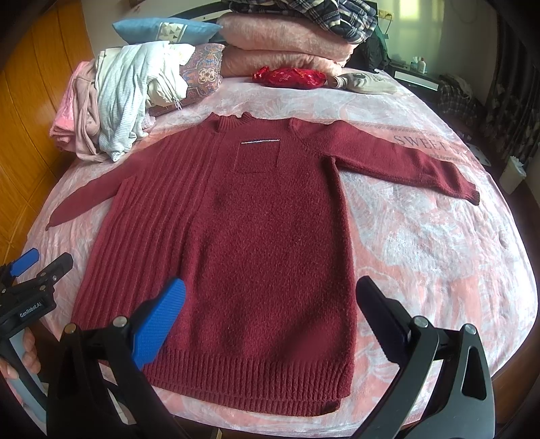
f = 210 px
camera distance: the surface at (348, 228) less than the surface at (352, 95)?
Yes.

camera distance: the surface at (393, 219) less than the surface at (399, 156)?
Yes.

camera distance: the surface at (245, 185) less than the surface at (362, 264)?
No.

How far off is the surface at (207, 207) from whoever took this picture? No need to be exact. Spell it out.
Fourteen inches.

Based on this photo, what's the distance between the surface at (393, 219) and the surface at (245, 185)? No need to be exact. Spell it out.
Ten inches.

The surface at (399, 156) from the surface at (348, 228), distance? No need to be exact. Spell it out.
Ten inches.

